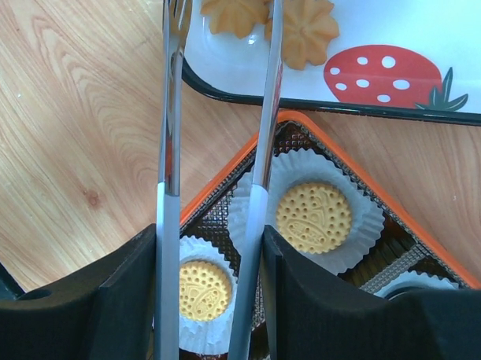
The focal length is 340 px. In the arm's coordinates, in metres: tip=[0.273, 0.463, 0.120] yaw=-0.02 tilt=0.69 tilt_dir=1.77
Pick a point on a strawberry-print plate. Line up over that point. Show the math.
Strawberry-print plate: pixel (453, 62)
Going straight down, the gripper lands at: (235, 194)
Gap right in the image: about 0.124 m
Gap up in the image: about 0.081 m
Image right, in the arm's axes = (cos(yaw), sin(yaw)) = (cos(-0.02), sin(-0.02)) = (1.000, -0.020)
Image up, in the arm's axes = (-sin(yaw), cos(yaw)) = (0.020, 1.000)
Move = gap right * image right + gap up * image up = 0.124 * (1.000, -0.020) + 0.081 * (0.020, 1.000) = (0.126, 0.079) m
Target = tip + move = (0.273, 0.463) + (0.126, 0.079) = (0.399, 0.542) m
Length of the move = sqrt(0.126^2 + 0.079^2) = 0.149 m
Lined up before the move (within 0.02 m)? 0.149 >= 0.02, so no
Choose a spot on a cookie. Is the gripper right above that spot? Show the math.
Cookie: pixel (314, 216)
Going straight down, the gripper lands at: (235, 194)
Gap right in the image: about 0.050 m
Gap up in the image: about -0.013 m
Image right, in the arm's axes = (cos(yaw), sin(yaw)) = (cos(-0.02), sin(-0.02)) = (1.000, -0.020)
Image up, in the arm's axes = (-sin(yaw), cos(yaw)) = (0.020, 1.000)
Move = gap right * image right + gap up * image up = 0.050 * (1.000, -0.020) + (-0.013) * (0.020, 1.000) = (0.050, -0.014) m
Target = tip + move = (0.273, 0.463) + (0.050, -0.014) = (0.323, 0.449) m
Length of the move = sqrt(0.050^2 + (-0.014)^2) = 0.052 m
Lined up (within 0.02 m)? 0.052 >= 0.02, so no
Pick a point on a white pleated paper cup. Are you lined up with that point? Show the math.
White pleated paper cup: pixel (300, 167)
Going straight down, the gripper lands at: (235, 194)
Gap right in the image: about 0.040 m
Gap up in the image: about 0.019 m
Image right, in the arm's axes = (cos(yaw), sin(yaw)) = (cos(-0.02), sin(-0.02)) = (1.000, -0.020)
Image up, in the arm's axes = (-sin(yaw), cos(yaw)) = (0.020, 1.000)
Move = gap right * image right + gap up * image up = 0.040 * (1.000, -0.020) + 0.019 * (0.020, 1.000) = (0.040, 0.018) m
Target = tip + move = (0.273, 0.463) + (0.040, 0.018) = (0.313, 0.481) m
Length of the move = sqrt(0.040^2 + 0.018^2) = 0.044 m
Lined up (within 0.02 m)? 0.044 >= 0.02, so no
